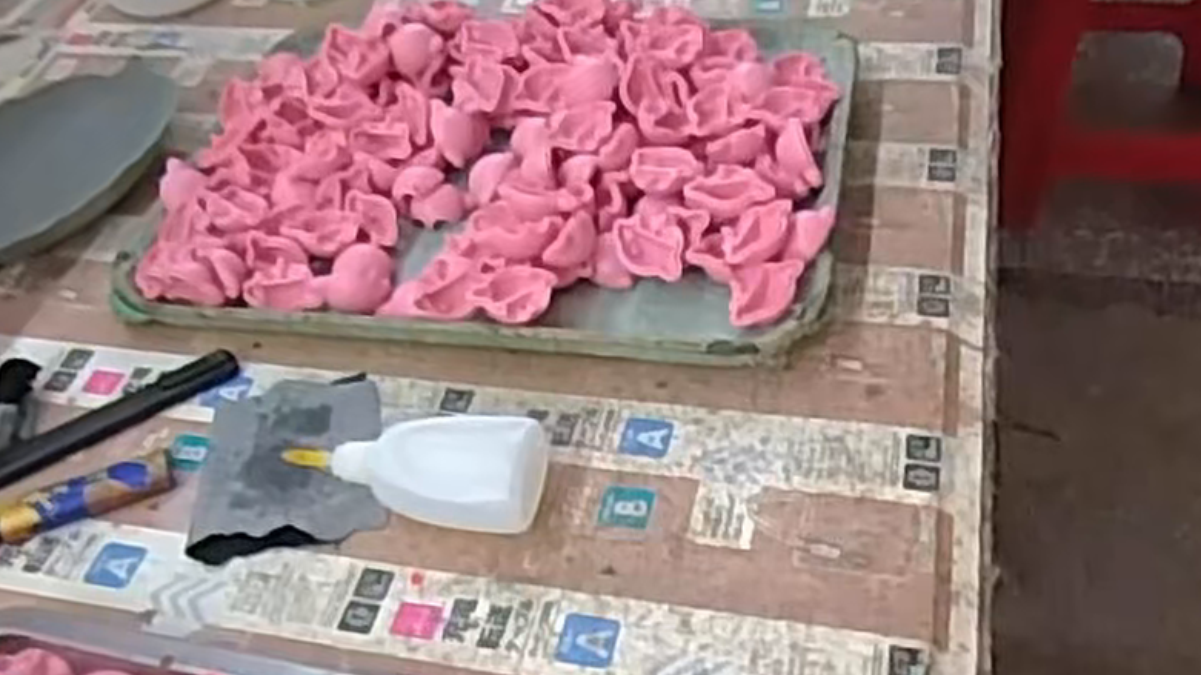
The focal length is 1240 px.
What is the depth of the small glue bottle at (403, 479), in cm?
47.9
